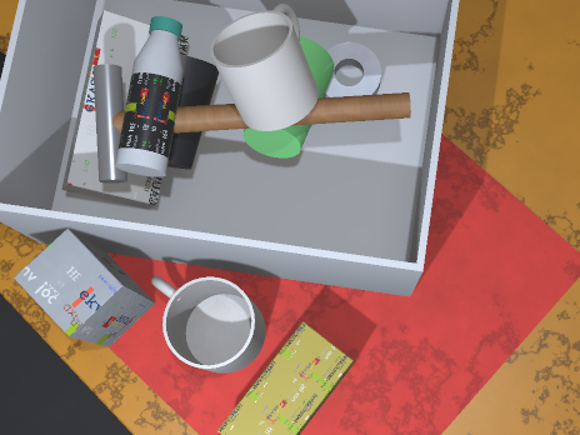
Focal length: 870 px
What's the range from the camera to the hammer at (221, 115)? Report lengths in centimeters. Answer in JSON.
Answer: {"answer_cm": 83.7}
What's the range from the camera to the box at (285, 396)? Report lengths in centimeters. Answer in JSON.
Answer: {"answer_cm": 81.8}
What's the range from the camera to the surface at (223, 4)? Report lengths in centimeters. Answer in JSON.
Answer: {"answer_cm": 99.0}
What's the range from the camera to the bottle at (153, 101)? Report lengths in centimeters. Answer in JSON.
Answer: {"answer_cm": 81.8}
